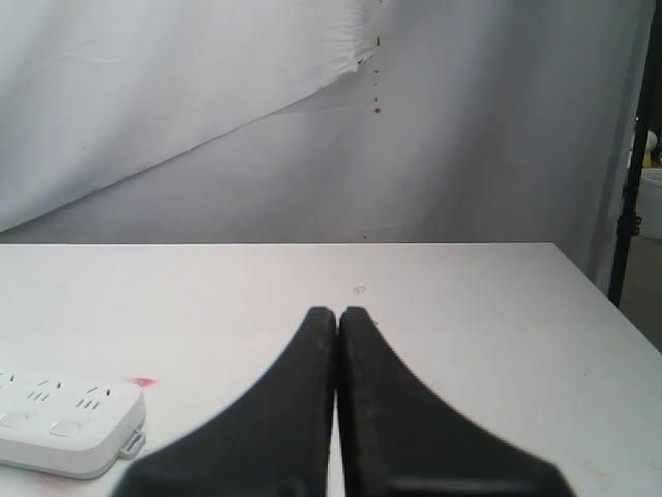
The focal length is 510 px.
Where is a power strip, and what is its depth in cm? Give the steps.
Location: (66, 419)
Edges: (62, 476), (75, 377)
Size in pixels = √((75 − 62)² + (476 − 377)²) = 100 px
Physical size ≈ 7.8 cm
Distance = focal length × physical size ÷ size in pixels = 510 × 7.8 ÷ 100 = 39.8 cm
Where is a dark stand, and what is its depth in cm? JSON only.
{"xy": [634, 169], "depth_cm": 77.9}
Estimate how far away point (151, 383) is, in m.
0.44
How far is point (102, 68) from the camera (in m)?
0.82
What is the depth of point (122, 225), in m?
0.96
